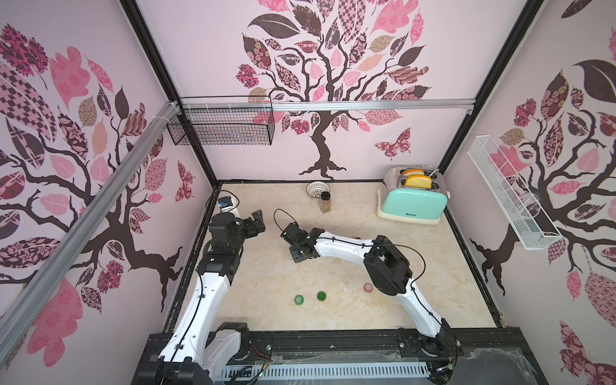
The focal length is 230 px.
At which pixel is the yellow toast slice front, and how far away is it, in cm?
(422, 181), 95.3 cm
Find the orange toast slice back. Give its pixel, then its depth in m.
(410, 172), 0.985 m
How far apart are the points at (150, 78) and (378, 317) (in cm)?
115.2
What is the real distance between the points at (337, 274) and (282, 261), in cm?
22.8
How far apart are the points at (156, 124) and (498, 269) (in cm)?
132.7
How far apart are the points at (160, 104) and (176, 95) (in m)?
0.07
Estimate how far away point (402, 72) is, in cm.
86.6
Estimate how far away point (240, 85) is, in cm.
88.6
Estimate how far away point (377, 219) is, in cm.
107.8
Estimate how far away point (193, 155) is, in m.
1.09
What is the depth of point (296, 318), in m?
0.81
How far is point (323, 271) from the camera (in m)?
0.92
